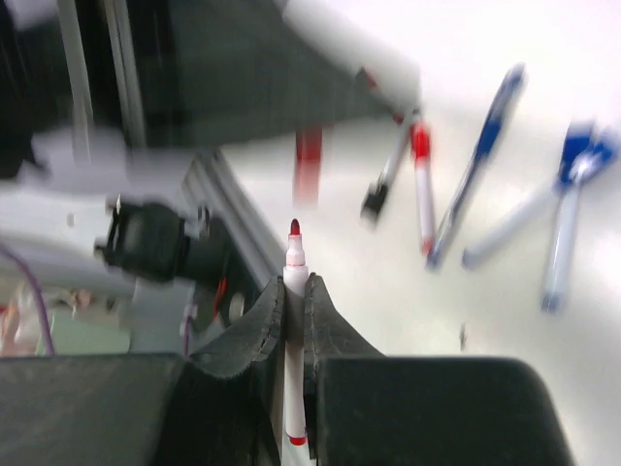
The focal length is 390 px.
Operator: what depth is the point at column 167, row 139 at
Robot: about 12.0 cm
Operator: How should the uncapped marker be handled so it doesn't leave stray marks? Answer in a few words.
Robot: Keep its tip off surfaces.
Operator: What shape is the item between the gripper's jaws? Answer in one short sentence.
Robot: It is a long, thin cylinder that narrows to a tip.
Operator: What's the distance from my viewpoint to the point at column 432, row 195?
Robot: about 28.9 cm
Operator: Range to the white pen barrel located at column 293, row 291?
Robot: about 12.7 cm
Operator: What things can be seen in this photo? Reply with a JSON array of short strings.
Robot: ["black gripper jaws", "markers and pens", "white tabletop", "large dark blurry object", "black object in the background", "purple cable"]
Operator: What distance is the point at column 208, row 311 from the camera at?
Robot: about 50.0 cm
